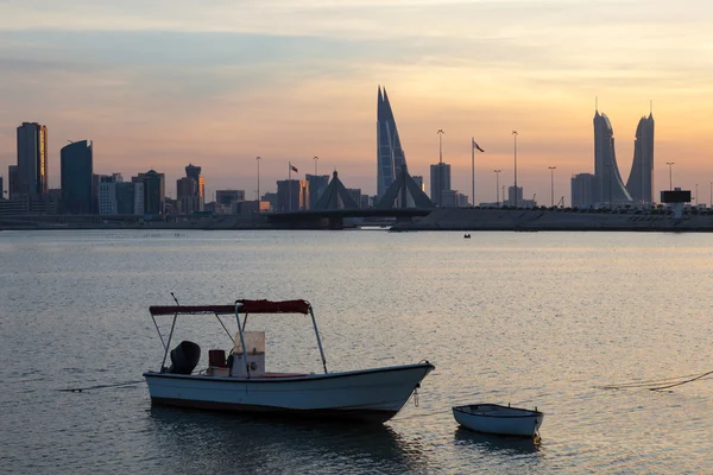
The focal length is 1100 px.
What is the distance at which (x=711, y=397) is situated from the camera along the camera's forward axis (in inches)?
1531

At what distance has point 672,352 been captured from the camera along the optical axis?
51156 mm

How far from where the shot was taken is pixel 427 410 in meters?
36.8

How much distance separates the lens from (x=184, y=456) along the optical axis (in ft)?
103

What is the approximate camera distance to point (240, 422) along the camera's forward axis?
34.8 m

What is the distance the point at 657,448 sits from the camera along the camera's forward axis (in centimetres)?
3166

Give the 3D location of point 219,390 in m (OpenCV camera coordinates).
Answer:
(-4.42, 4.92, 35.47)

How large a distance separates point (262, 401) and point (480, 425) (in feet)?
22.8

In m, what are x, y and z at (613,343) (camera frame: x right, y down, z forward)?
(12.76, 5.28, 54.62)

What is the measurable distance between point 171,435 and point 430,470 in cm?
862

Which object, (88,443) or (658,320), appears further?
(658,320)

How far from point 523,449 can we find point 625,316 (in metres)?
39.7

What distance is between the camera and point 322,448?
105 feet

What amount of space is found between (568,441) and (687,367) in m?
15.5

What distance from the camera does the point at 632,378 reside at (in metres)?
43.3

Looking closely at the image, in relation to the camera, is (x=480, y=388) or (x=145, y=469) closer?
(x=145, y=469)

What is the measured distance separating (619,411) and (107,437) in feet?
54.7

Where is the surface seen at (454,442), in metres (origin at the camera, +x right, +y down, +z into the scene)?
(2.88, 6.03, 32.41)

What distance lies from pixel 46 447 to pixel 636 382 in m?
22.1

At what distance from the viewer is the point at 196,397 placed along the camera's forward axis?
3612cm

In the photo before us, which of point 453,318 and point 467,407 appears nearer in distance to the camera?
point 467,407

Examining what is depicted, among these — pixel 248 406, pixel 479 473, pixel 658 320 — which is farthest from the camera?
pixel 658 320

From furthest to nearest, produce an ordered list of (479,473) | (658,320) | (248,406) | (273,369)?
(658,320)
(273,369)
(248,406)
(479,473)
